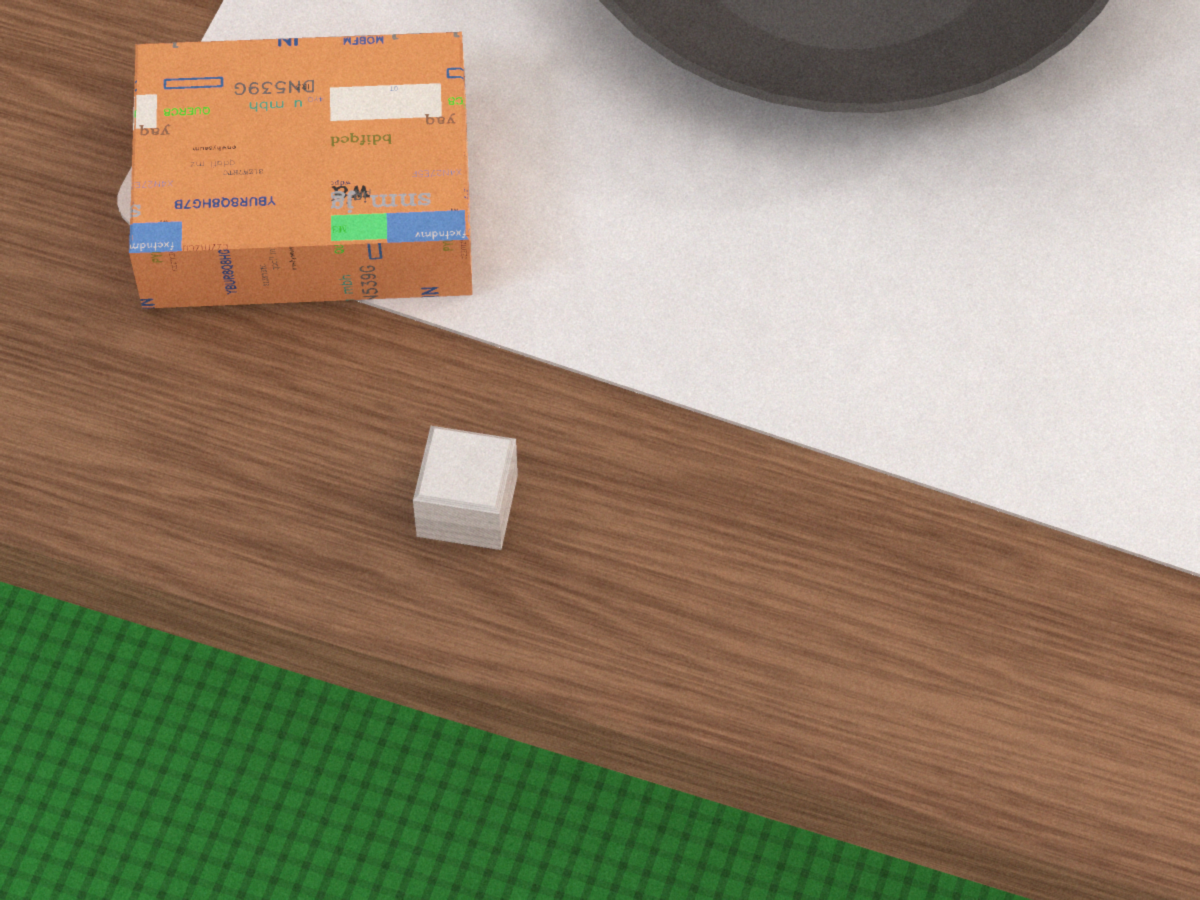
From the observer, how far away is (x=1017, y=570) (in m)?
0.762

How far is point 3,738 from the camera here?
163.9 centimetres

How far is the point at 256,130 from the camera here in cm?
79.1

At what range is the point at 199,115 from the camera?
2.603 ft

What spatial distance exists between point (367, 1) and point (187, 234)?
0.107 meters

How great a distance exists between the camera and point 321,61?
80.2 cm

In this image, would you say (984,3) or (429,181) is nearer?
(429,181)

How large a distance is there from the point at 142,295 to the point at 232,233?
3.3cm

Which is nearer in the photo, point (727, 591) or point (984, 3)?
point (727, 591)

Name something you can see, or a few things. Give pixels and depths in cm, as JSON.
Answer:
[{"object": "block", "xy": [465, 487], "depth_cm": 74.8}]

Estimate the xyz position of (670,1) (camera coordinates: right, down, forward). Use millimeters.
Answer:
(19, -122, 832)

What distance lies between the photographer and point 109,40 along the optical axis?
2.762ft

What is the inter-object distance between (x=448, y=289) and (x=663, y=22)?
9.6 centimetres

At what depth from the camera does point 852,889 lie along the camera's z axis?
5.241 feet

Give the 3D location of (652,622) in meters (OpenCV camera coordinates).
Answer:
(0.013, 0.042, 0.754)

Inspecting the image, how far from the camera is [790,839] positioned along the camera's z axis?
1.611 metres

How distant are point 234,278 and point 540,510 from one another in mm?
100

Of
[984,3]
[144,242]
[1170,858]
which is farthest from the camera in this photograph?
[984,3]
